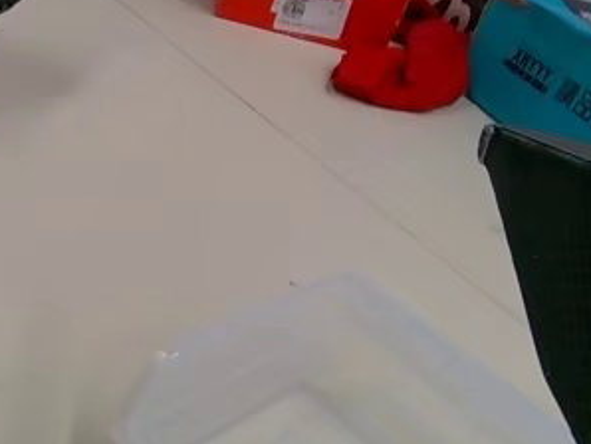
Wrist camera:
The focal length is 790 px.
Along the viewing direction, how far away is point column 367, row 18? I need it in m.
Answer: Approximately 0.681 m
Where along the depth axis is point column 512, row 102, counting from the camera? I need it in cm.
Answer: Approximately 65.7 cm
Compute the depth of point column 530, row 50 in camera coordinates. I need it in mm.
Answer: Approximately 649 mm
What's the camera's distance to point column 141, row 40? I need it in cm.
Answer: Approximately 55.1 cm
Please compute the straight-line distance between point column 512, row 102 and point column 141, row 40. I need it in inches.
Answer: Approximately 11.9 in
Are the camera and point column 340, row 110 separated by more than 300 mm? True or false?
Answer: True
